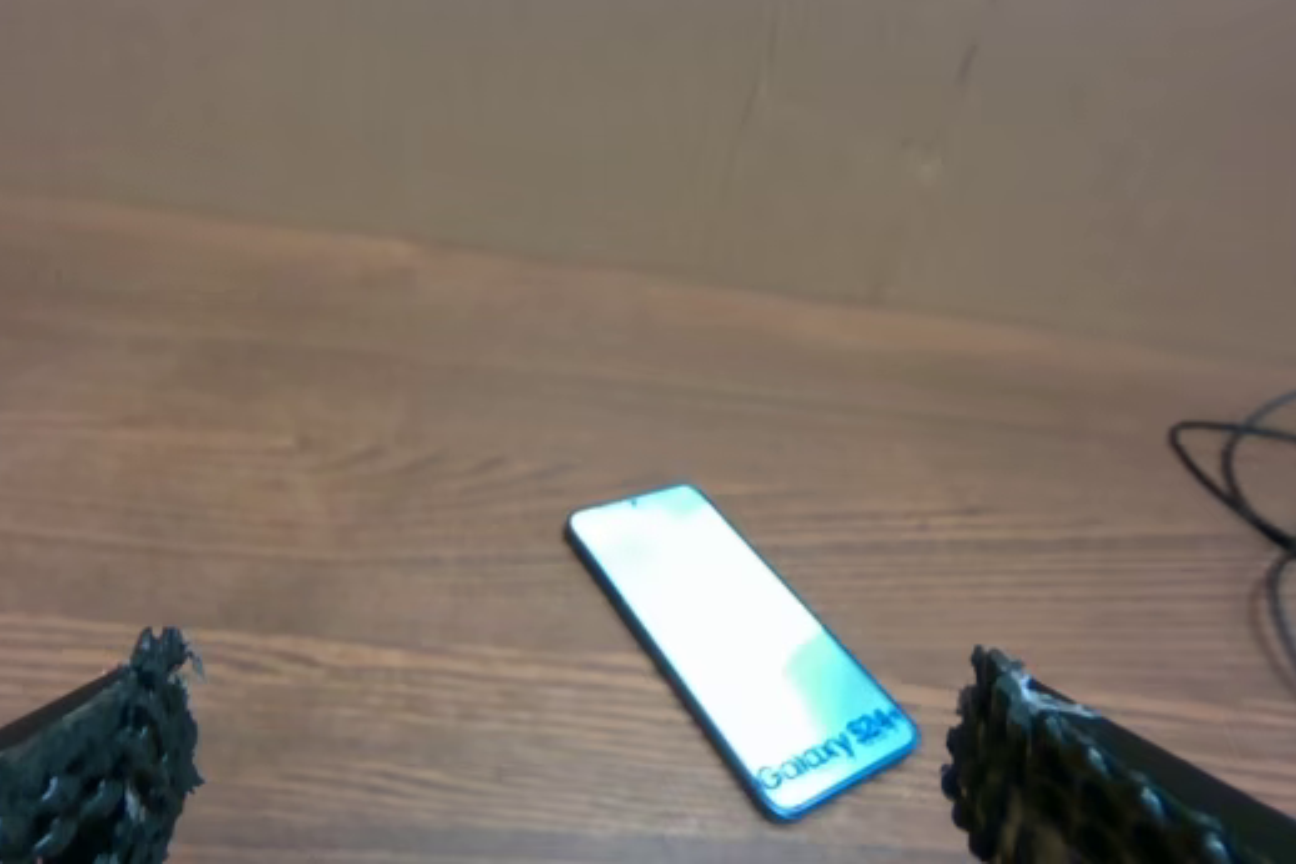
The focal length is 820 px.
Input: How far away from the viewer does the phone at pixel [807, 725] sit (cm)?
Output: The depth is 30 centimeters.
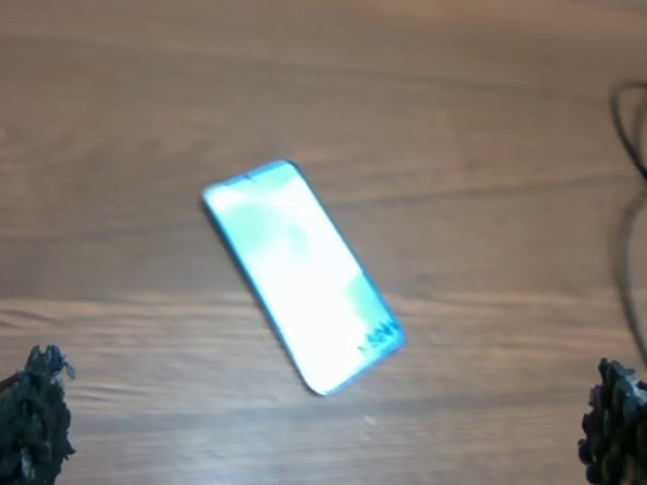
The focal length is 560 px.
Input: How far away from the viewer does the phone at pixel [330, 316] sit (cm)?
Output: The depth is 37 centimeters.
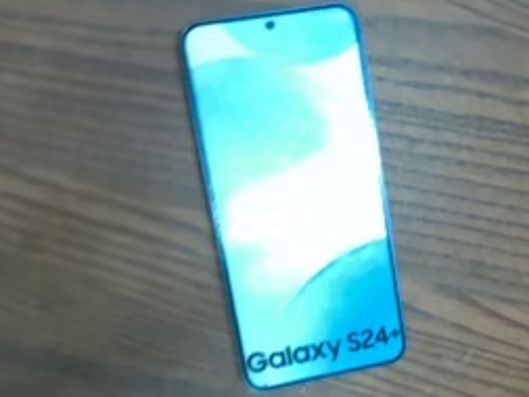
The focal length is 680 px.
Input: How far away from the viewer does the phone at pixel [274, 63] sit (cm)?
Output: The depth is 28 centimeters.
